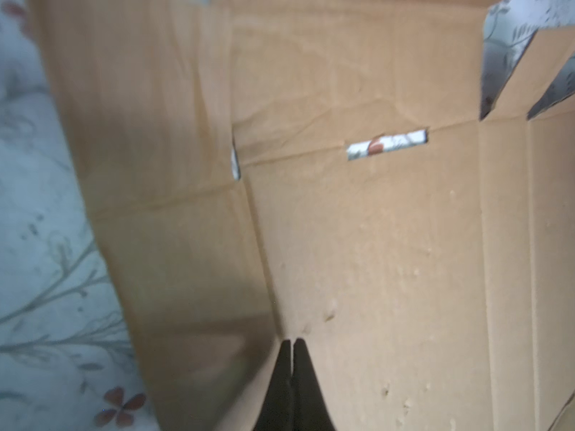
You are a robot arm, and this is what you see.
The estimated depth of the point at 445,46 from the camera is 13.0 centimeters.
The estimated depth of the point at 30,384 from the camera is 7.4 centimeters.
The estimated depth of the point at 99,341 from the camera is 8.1 centimeters.
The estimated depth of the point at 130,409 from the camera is 8.6 centimeters.
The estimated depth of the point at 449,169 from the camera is 13.9 centimeters.
